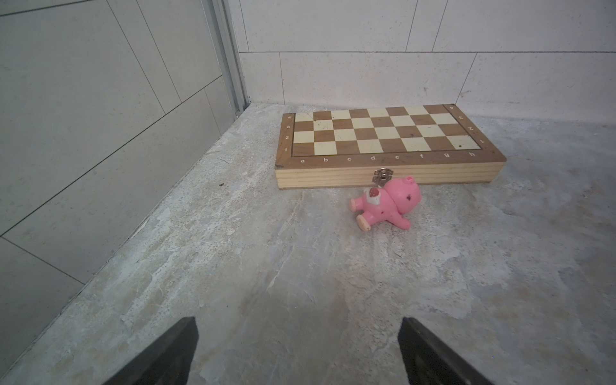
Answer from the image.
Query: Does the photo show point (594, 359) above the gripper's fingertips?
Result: No.
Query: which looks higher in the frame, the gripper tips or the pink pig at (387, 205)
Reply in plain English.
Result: The pink pig at (387, 205) is higher in the frame.
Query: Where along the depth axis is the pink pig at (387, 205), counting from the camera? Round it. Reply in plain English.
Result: The depth of the pink pig at (387, 205) is 20 cm.
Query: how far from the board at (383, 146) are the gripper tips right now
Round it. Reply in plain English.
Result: Measured at the fingertips, my distance to the board at (383, 146) is 22 cm.
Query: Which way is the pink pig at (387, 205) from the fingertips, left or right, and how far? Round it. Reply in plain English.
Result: The side offset from the fingertips to the pink pig at (387, 205) works out to 9 cm to the right.
